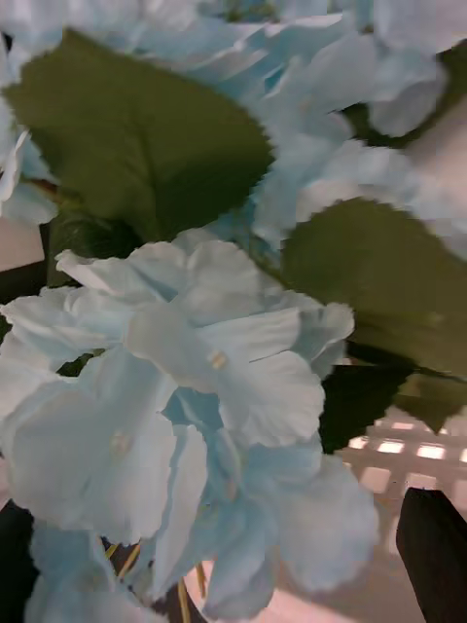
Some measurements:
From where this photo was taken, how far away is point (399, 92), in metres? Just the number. 0.172
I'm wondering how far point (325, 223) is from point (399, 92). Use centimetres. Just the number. 10.5
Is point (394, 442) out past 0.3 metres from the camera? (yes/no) No.
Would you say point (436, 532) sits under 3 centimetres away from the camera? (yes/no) No.
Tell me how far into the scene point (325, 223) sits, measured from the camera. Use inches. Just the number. 4.5
